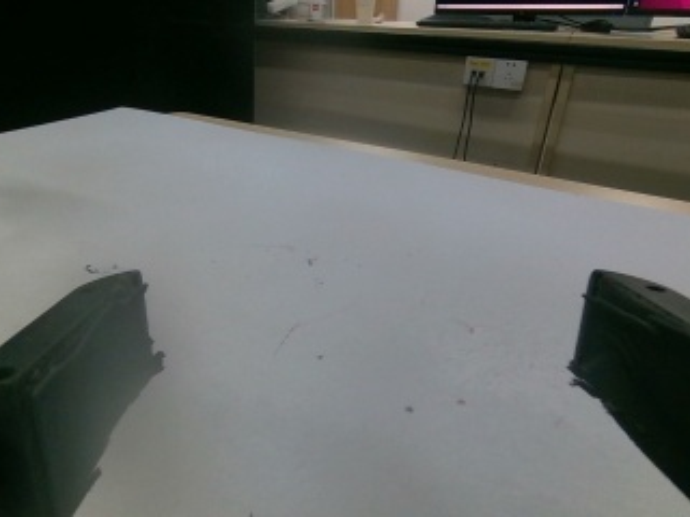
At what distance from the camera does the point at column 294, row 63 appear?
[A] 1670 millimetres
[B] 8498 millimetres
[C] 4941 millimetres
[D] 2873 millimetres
A
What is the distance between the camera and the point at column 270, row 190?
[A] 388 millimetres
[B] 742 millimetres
A
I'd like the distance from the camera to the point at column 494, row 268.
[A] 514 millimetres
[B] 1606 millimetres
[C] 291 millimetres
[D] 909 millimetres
C
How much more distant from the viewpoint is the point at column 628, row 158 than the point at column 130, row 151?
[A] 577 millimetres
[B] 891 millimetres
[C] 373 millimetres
B
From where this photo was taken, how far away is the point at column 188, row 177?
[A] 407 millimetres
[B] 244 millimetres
A
